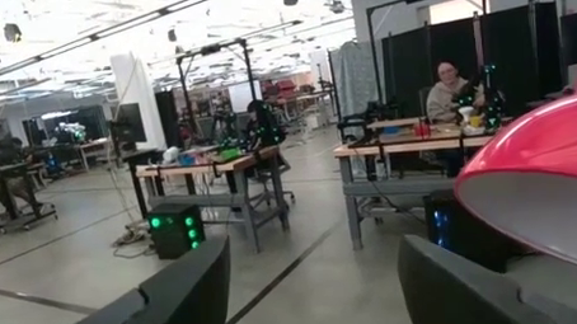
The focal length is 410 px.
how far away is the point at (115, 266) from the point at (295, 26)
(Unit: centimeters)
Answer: approximately 379.9 cm
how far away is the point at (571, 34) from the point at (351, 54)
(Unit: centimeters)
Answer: approximately 199.1 cm
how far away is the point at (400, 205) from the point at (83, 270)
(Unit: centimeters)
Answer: approximately 288.7 cm
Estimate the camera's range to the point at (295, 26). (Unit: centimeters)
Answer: approximately 566.6 cm
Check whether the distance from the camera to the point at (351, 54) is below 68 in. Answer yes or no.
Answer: no
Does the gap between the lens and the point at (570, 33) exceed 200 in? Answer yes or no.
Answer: no
